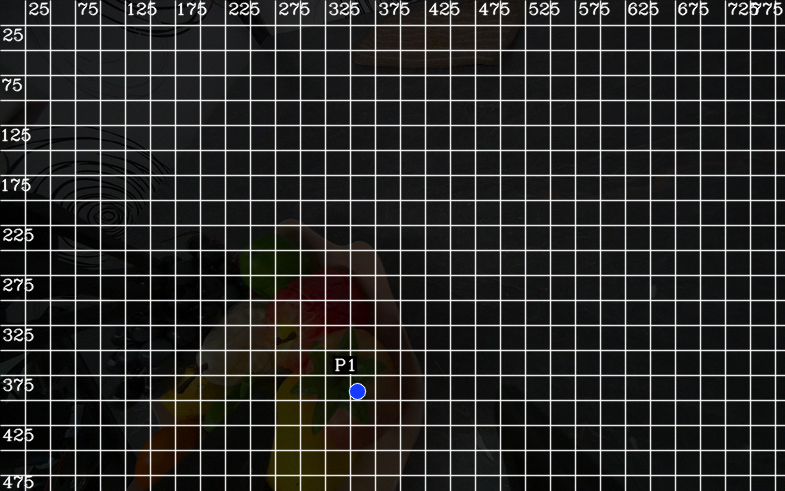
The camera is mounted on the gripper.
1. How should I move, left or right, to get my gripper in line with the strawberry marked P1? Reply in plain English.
Going by the photo, left.
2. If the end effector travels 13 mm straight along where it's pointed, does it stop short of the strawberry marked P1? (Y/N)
Y.
